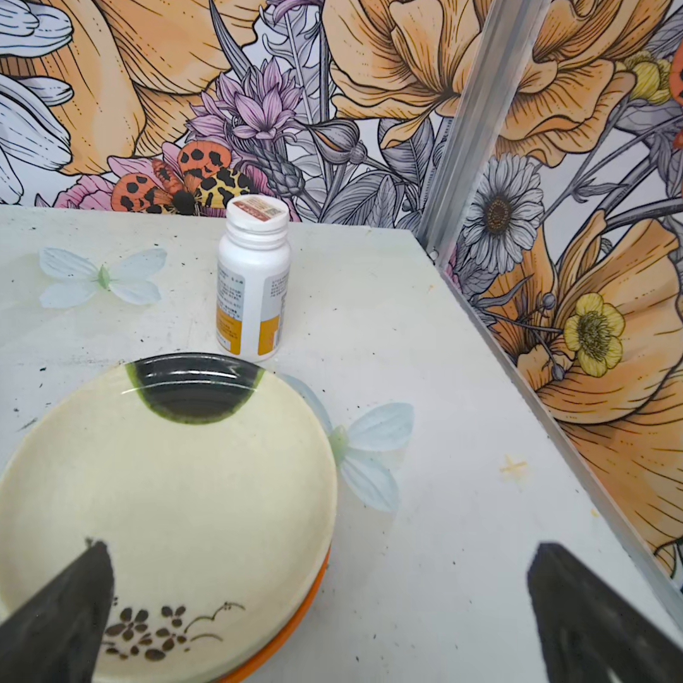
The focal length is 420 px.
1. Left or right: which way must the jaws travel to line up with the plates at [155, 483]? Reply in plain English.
Going by the photo, left.
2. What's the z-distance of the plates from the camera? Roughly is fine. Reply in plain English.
Estimated at 213 mm.
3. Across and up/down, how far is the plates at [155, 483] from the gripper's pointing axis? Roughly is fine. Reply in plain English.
It's 81 mm left and 74 mm down.
